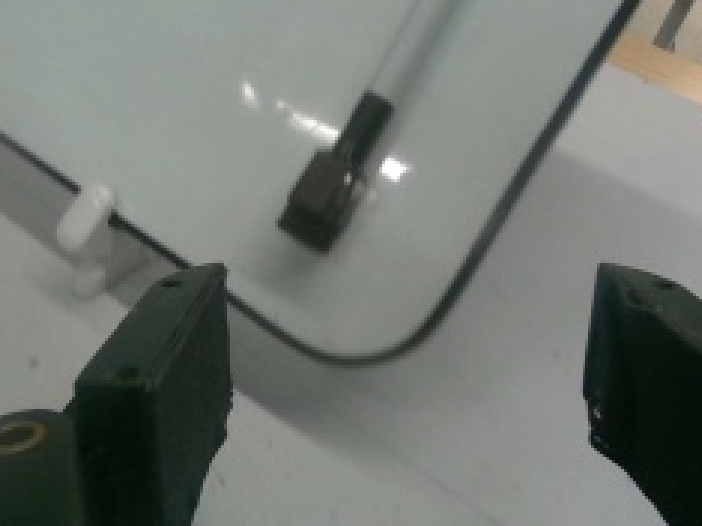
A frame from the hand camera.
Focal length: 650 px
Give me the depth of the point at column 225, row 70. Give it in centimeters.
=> 20.5
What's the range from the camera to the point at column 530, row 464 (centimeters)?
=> 20.3
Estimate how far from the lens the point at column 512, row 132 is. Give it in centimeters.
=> 17.8
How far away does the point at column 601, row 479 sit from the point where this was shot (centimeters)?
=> 20.3
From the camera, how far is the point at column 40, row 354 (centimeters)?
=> 20.6
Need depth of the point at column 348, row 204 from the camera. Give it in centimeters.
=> 18.2
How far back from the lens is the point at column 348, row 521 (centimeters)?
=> 18.3
